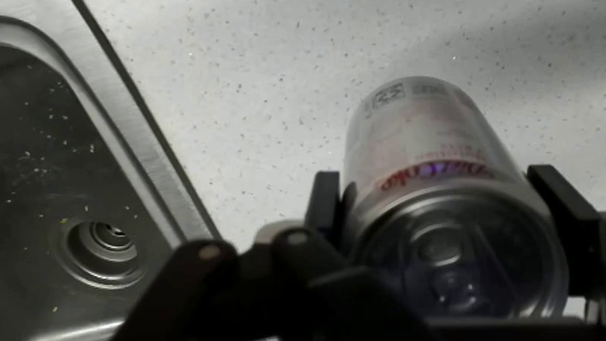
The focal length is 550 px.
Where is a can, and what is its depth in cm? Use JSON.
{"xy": [449, 228], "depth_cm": 13.7}
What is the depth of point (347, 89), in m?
0.398
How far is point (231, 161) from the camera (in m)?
0.436
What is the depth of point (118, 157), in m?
0.439
